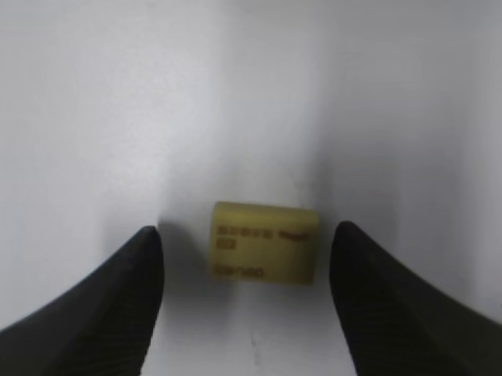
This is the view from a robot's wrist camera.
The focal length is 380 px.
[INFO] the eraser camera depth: 11 centimetres.
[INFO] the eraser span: 3 centimetres.
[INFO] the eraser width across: 2 centimetres.
